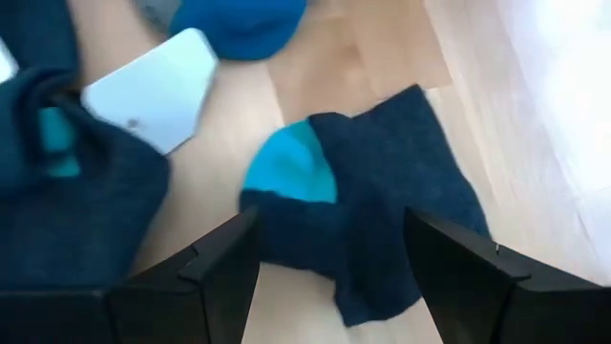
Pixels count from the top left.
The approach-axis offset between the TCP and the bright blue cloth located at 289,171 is 34 millimeters.
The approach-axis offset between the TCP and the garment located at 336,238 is 20 millimeters.
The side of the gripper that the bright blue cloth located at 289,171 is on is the left.
